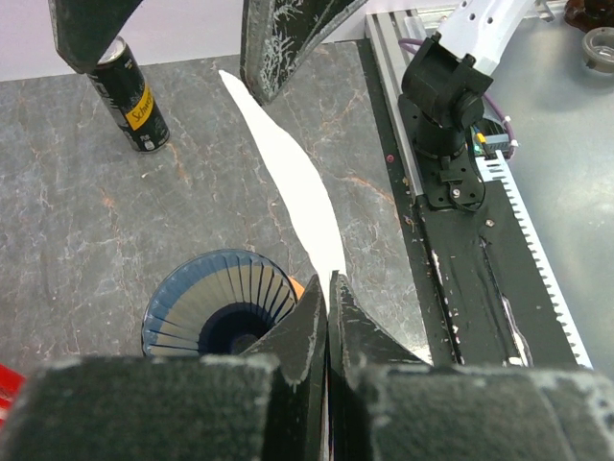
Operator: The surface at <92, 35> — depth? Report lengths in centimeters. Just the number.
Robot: 17.0
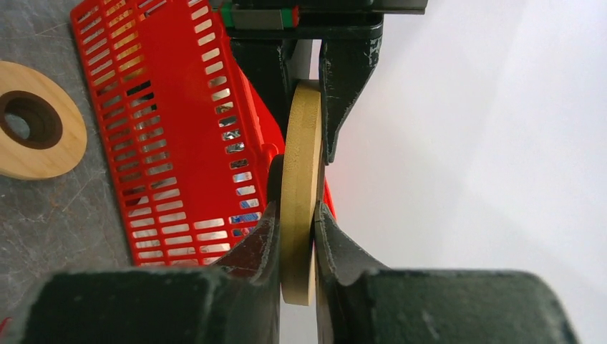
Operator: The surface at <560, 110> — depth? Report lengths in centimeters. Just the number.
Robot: 58.1
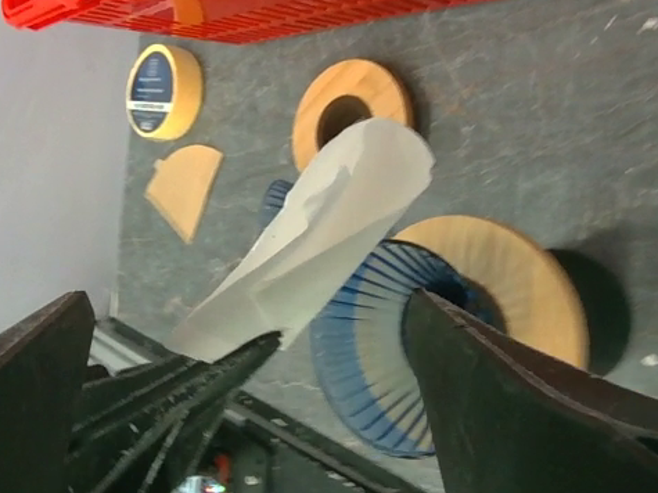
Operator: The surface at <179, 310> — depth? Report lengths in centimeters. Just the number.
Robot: 70.3
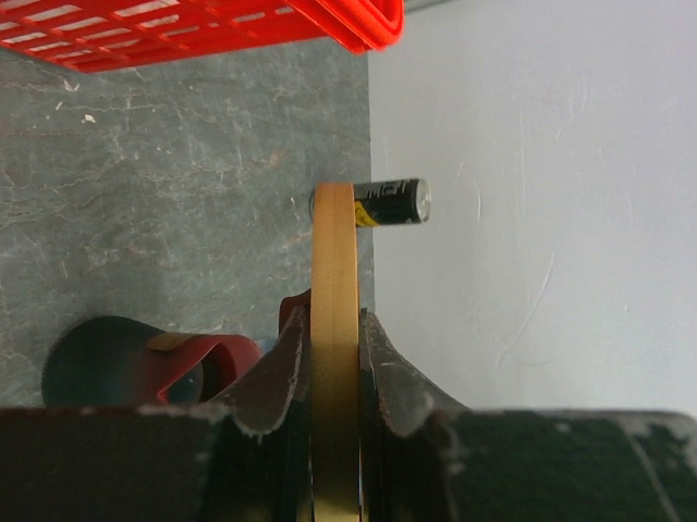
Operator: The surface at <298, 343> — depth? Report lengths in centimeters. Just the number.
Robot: 11.0
